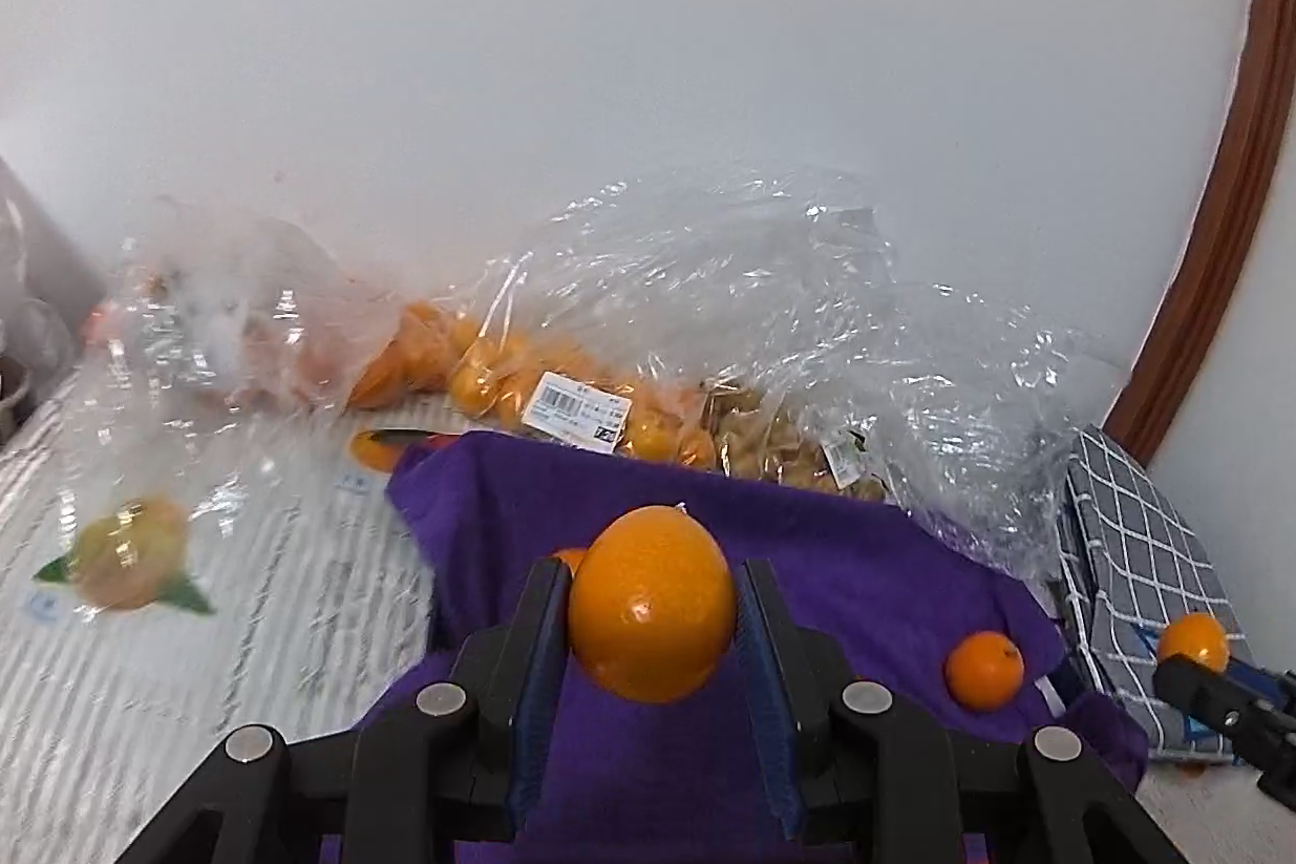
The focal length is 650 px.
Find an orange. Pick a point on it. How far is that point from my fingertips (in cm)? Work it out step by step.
Where the fingertips would meet: pixel (648, 580), depth ≈ 13.1 cm
Orange: pixel (652, 604), depth ≈ 10.2 cm
Ahead = object depth - fingertip depth = 10.2 - 13.1 = -2.9 cm
Right of the fingertips ≈ 0.1 cm
Down from the fingertips ≈ -0.3 cm
Distance = √(ahead² + right² + down²) = √((-2.9)² + 0.1² + (-0.3)²) = 2.9 cm
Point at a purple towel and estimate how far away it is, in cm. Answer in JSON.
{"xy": [652, 808], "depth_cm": 19.8}
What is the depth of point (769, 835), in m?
0.198
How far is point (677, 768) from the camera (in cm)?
21.6
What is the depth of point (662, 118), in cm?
41.5
